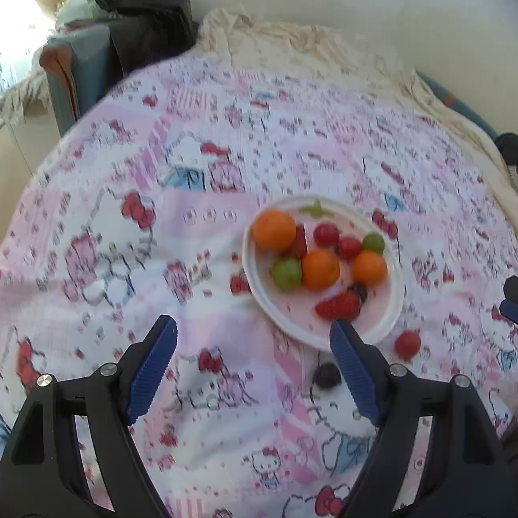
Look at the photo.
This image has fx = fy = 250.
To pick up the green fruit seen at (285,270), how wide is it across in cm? 3.0 cm.
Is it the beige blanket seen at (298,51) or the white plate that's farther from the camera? The beige blanket.
